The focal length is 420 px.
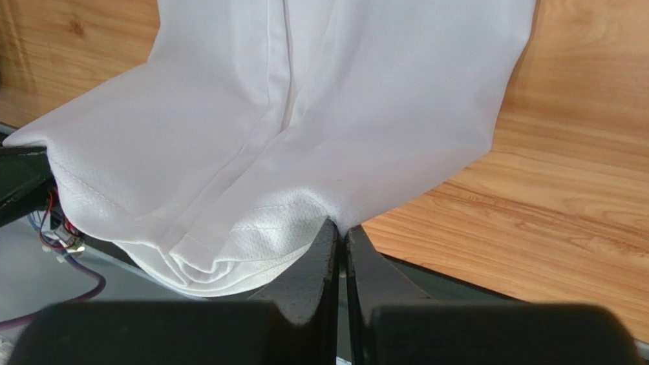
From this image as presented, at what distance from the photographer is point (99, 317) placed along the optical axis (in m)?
0.04

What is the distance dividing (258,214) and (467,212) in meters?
0.15

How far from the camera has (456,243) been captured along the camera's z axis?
0.27 m

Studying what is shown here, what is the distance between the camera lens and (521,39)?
196 mm

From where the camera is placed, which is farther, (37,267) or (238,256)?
(37,267)

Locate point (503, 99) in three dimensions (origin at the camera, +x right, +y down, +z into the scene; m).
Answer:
(0.094, -0.044, 0.211)

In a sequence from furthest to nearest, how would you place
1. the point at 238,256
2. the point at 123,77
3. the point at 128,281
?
the point at 128,281, the point at 123,77, the point at 238,256

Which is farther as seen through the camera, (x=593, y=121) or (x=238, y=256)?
(x=593, y=121)

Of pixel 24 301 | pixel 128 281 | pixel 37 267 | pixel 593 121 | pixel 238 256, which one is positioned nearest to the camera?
pixel 238 256

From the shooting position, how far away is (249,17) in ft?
0.84

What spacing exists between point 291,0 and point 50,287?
1.695 ft

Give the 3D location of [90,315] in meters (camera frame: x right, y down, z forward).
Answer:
(-0.019, 0.011, 0.035)

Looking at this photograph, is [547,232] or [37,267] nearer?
[547,232]

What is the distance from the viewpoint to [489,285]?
26.8 cm

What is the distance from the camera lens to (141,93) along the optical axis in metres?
0.25

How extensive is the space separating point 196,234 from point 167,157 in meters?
0.05

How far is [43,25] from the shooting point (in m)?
0.36

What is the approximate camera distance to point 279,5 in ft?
0.80

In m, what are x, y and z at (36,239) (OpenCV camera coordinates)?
(-0.344, 0.068, 0.515)

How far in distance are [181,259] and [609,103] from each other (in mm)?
213

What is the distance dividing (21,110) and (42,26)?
0.11 meters

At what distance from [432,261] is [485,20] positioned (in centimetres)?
15.6

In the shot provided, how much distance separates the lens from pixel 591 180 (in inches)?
8.36
